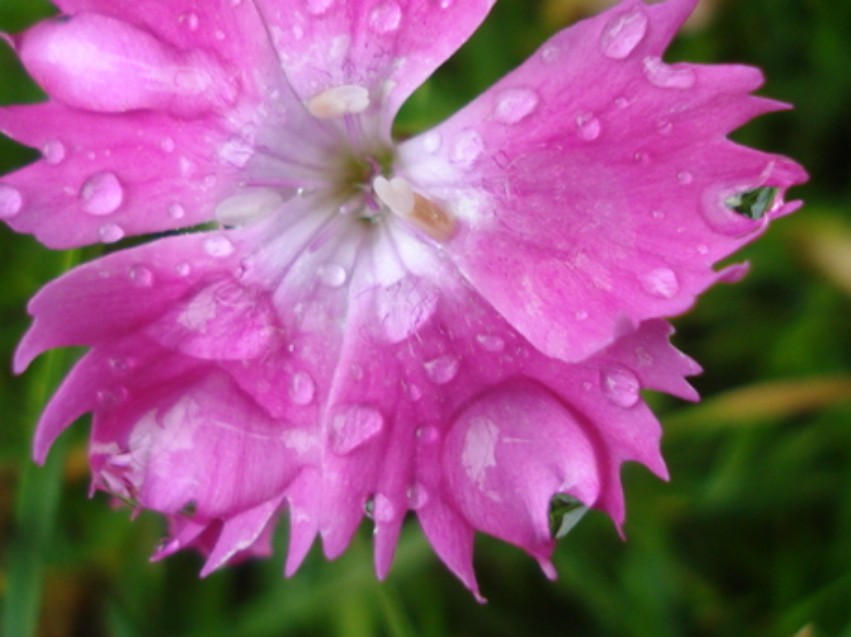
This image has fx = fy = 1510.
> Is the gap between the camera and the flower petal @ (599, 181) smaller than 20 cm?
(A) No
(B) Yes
(B) Yes
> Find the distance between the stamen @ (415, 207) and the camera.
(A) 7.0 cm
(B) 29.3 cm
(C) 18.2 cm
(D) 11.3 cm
(A) 7.0 cm
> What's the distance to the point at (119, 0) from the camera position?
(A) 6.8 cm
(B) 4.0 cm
(A) 6.8 cm
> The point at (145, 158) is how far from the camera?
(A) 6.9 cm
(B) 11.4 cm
(A) 6.9 cm
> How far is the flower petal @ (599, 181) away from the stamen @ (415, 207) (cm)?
0.9 cm.
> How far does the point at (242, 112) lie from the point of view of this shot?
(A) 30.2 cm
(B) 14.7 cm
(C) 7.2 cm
(C) 7.2 cm
